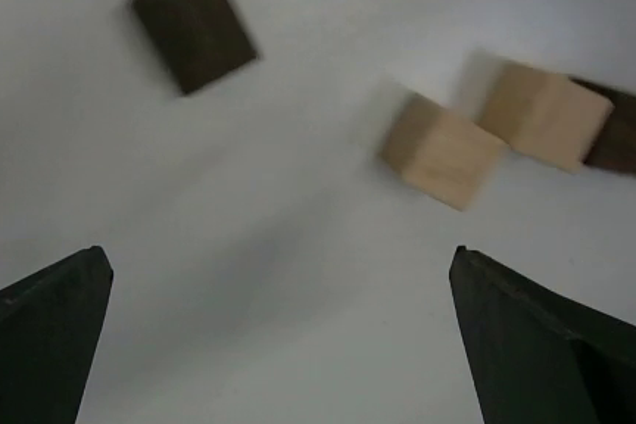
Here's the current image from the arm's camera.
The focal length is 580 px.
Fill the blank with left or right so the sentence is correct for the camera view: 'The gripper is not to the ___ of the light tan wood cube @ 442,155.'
Right.
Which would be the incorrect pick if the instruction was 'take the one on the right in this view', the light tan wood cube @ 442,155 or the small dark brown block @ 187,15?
The small dark brown block.
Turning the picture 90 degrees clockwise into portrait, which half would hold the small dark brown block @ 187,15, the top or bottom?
Top.
